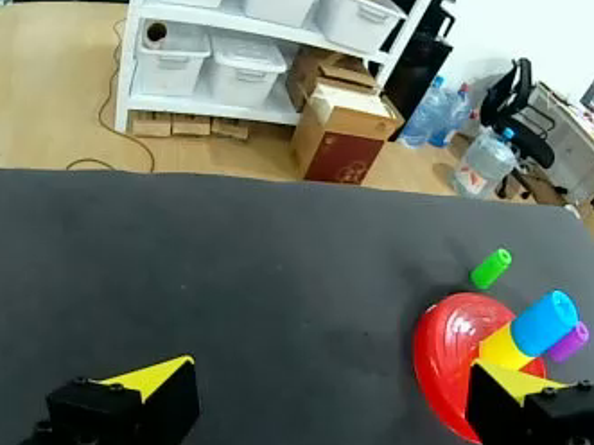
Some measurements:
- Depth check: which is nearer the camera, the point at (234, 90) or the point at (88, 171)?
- The point at (88, 171)
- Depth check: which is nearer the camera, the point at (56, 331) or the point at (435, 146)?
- The point at (56, 331)
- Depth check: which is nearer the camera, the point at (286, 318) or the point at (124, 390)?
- The point at (124, 390)
